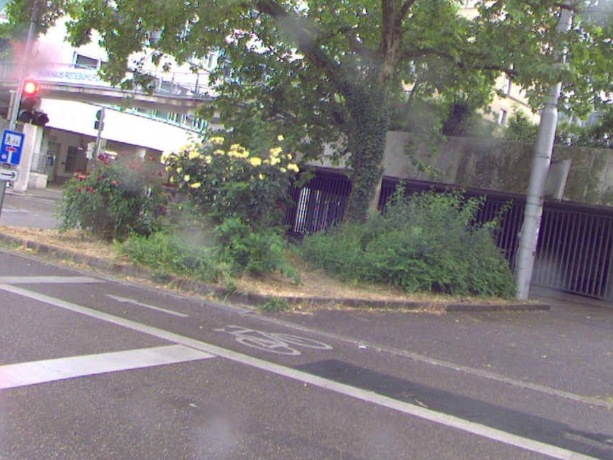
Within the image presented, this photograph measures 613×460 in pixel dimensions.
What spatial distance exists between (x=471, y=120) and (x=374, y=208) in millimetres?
8055

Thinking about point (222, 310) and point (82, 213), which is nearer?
point (222, 310)

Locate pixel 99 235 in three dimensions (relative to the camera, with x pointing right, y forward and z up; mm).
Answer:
(-4055, 14027, -95)

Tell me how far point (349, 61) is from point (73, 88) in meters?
16.1

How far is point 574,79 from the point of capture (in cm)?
1130

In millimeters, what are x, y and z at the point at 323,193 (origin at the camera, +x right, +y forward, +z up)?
(746, 28286, 1455)

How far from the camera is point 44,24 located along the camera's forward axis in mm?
16757

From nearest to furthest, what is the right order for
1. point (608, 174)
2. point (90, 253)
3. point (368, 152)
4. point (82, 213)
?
point (90, 253)
point (82, 213)
point (368, 152)
point (608, 174)

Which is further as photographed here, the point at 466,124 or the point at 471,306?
the point at 466,124

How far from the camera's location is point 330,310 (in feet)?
33.6

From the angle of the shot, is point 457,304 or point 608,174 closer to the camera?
point 457,304

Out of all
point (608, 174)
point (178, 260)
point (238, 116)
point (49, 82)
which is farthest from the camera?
point (49, 82)

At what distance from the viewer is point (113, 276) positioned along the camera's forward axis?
36.4 ft

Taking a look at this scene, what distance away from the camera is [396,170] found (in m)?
23.3

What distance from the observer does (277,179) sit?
37.1 feet

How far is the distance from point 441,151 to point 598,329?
10293 mm

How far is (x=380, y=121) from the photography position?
16.0m

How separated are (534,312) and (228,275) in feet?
23.4

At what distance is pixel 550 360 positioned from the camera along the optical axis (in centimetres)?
855

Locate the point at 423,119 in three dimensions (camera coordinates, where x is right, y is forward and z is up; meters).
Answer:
(3.59, 20.62, 3.25)

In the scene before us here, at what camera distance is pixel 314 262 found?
14.1 m

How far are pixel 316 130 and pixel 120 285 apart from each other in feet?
27.0

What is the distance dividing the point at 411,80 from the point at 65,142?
35611 mm
